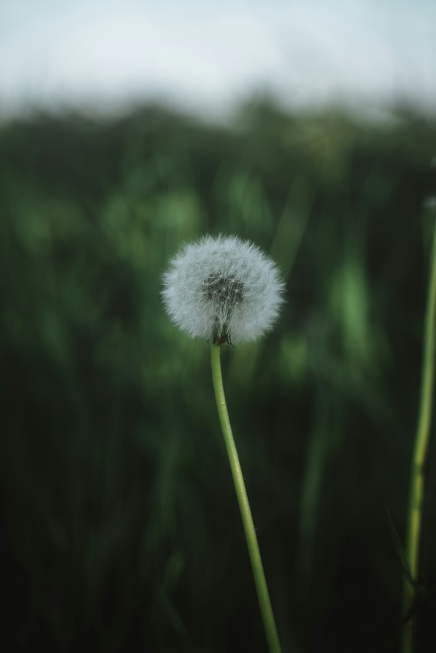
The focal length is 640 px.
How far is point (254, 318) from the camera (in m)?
0.221
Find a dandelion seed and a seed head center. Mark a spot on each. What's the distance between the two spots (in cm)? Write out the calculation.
Dandelion seed: at (222, 291), depth ≈ 22.0 cm
Seed head center: at (223, 288), depth ≈ 21.9 cm
Gap in the image plane ≈ 0.1 cm
Depth gap = 22.0 - 21.9 = 0.1 cm
Distance = √(gap in the image plane² + depth gap²) = √(0.1² + 0.1²) = 0.1 cm
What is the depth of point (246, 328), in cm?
21.9
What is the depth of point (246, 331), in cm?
22.0
